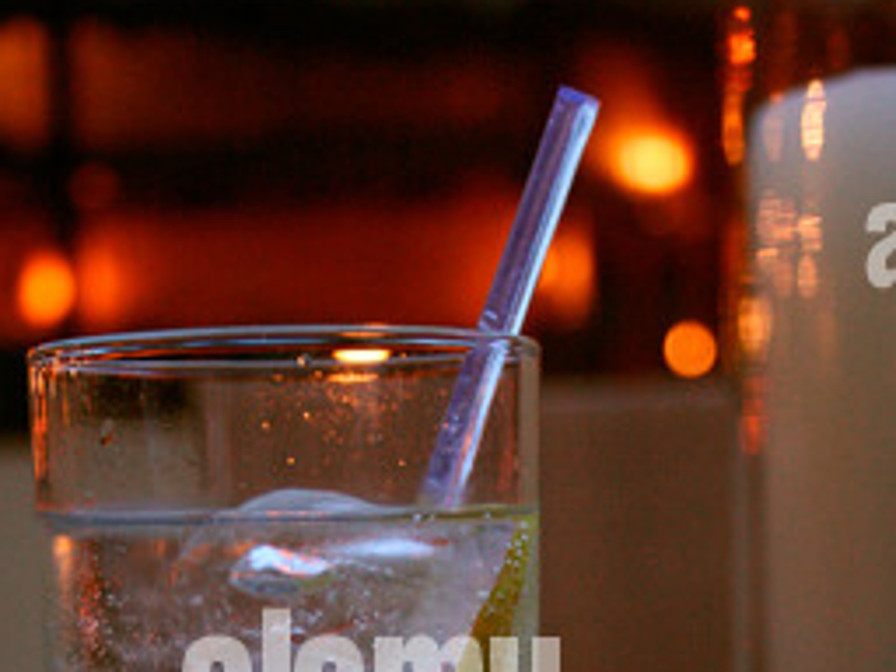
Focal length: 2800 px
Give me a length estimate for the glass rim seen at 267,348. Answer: 71 mm
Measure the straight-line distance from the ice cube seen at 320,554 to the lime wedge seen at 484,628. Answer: 28 mm
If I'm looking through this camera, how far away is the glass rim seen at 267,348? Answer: 388 mm
